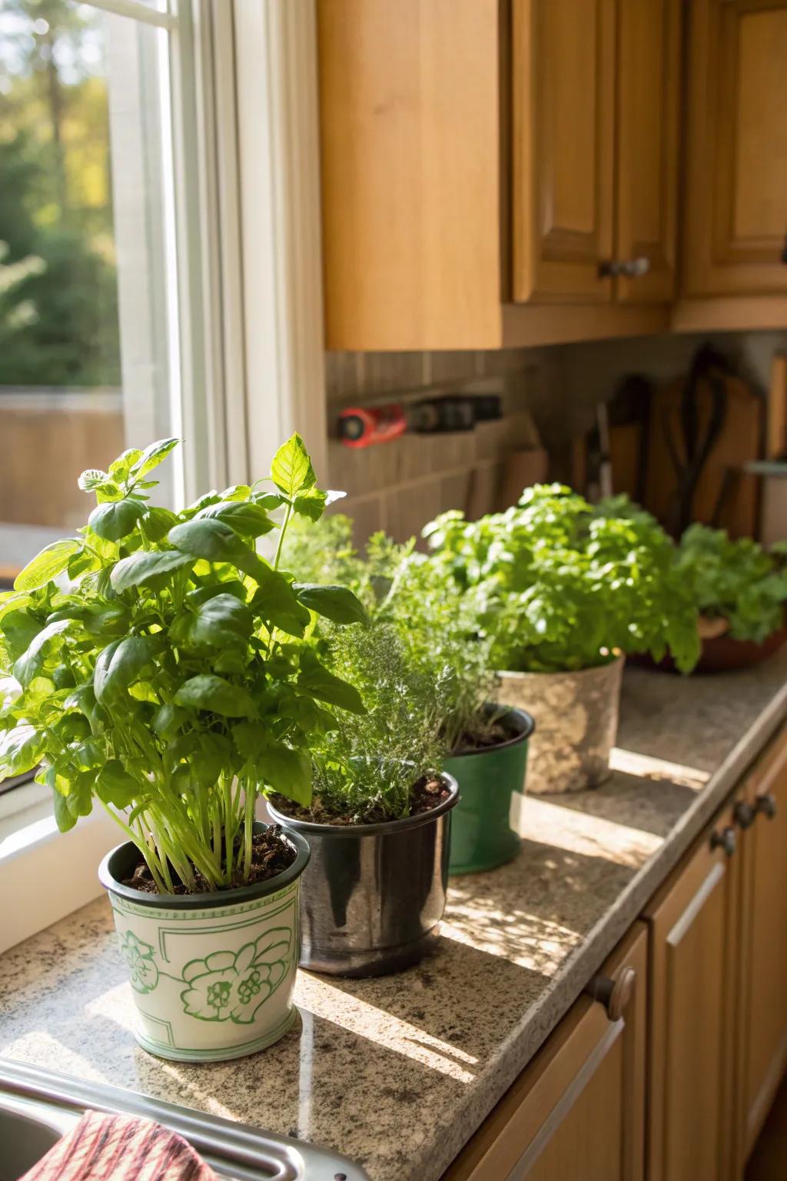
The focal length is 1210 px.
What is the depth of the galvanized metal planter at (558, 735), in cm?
150.0
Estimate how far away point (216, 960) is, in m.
0.936
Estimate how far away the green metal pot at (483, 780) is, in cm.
129.3
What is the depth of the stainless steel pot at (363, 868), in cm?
107.2
